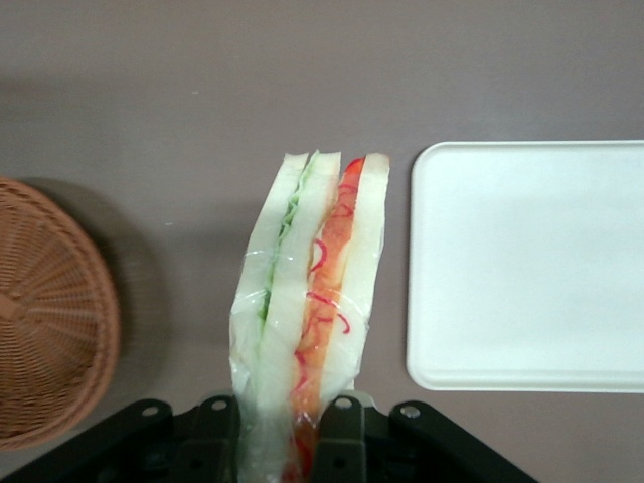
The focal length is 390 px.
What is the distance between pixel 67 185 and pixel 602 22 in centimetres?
57.3

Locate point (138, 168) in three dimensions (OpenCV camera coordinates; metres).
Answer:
(-0.201, -0.084, 0.419)

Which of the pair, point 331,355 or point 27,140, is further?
point 27,140

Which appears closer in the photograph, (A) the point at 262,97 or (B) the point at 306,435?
(B) the point at 306,435

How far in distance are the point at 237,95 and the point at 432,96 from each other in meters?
0.199

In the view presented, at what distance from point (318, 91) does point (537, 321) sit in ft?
1.111

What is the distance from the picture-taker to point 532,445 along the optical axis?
1.453 ft

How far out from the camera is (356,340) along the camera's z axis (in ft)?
0.421

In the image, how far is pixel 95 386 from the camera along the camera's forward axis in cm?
39.7

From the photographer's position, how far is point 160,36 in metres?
0.399

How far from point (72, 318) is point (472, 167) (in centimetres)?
46.0

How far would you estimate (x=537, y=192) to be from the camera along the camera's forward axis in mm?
401

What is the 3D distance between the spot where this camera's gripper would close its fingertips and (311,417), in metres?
0.052

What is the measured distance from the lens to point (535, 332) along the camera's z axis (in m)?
0.422

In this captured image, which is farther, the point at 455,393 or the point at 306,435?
the point at 455,393

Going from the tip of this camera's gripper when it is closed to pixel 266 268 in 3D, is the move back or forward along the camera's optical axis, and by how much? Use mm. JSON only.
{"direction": "back", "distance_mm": 22}

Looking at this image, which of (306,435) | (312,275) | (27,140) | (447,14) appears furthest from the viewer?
(27,140)

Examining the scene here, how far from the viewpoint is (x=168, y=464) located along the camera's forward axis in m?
0.101

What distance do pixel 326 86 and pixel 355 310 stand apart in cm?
32.5

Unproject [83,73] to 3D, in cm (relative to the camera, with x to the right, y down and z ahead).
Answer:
(-25.4, -18.2, 40.8)

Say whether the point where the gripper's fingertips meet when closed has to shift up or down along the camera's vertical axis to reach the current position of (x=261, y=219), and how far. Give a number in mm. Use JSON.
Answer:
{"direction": "up", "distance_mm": 63}

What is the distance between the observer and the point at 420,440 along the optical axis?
0.100m

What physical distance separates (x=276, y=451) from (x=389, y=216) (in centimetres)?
32.8

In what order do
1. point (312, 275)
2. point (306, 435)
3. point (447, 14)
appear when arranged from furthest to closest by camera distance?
point (447, 14) → point (312, 275) → point (306, 435)

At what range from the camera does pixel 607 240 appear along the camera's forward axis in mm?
405

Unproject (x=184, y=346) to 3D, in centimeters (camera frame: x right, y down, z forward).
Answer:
(-16.0, 11.4, 44.5)

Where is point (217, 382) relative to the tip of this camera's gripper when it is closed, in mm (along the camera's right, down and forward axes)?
(-112, 105, 287)
